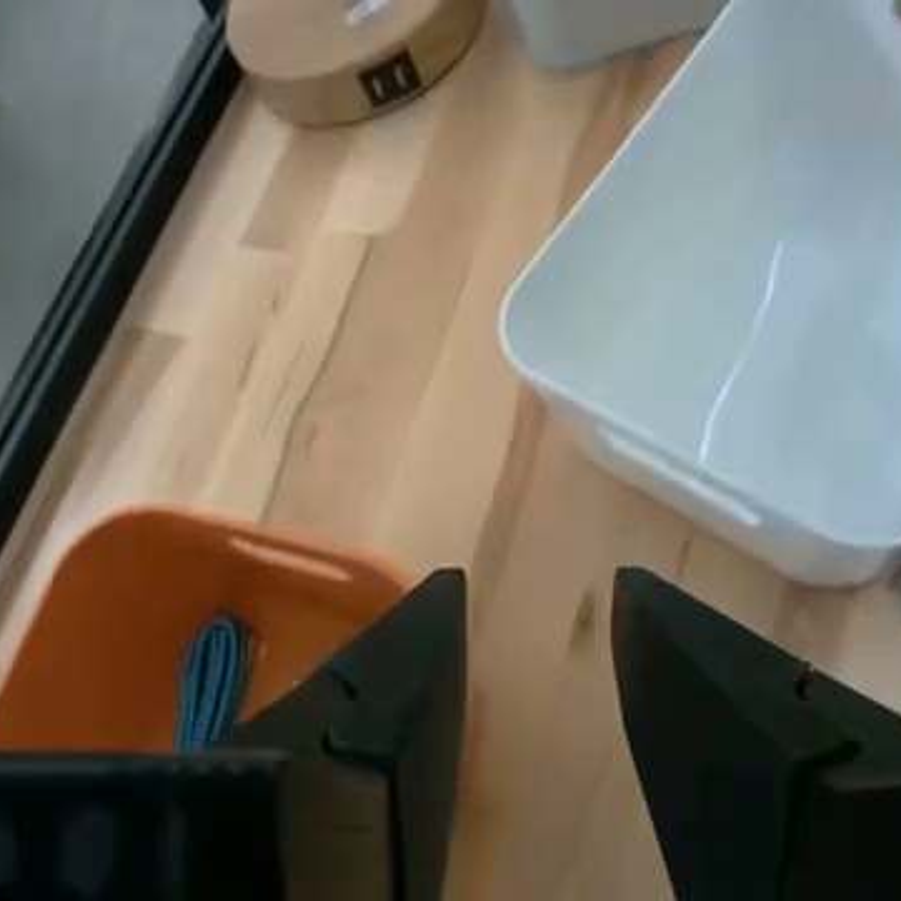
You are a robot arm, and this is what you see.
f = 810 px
Compared with the jaws, the orange bin at (x=128, y=624) is off to the left.
The remaining forward travel before the fingers are even with the orange bin at (x=128, y=624) is 0.154 metres.
